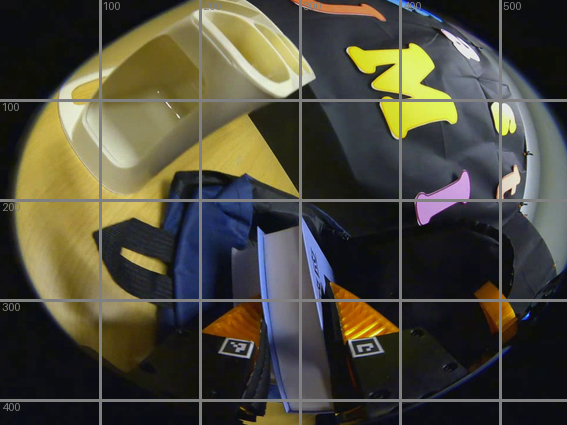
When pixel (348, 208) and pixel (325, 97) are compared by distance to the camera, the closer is pixel (325, 97).
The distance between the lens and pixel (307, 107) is 389 millimeters.
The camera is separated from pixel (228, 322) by 85 millimeters.
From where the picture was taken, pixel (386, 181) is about 485 millimeters away.
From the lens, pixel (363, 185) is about 506 millimeters away.
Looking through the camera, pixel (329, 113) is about 397 millimeters away.
